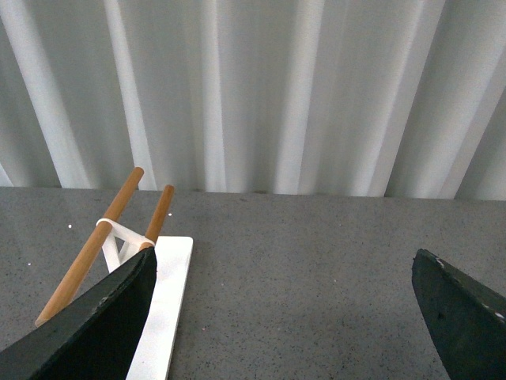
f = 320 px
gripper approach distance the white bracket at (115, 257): 7.9 in.
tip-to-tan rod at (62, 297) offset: 6.4 in left, 5.0 in down, 3.9 in forward.
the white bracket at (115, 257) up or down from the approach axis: Down.
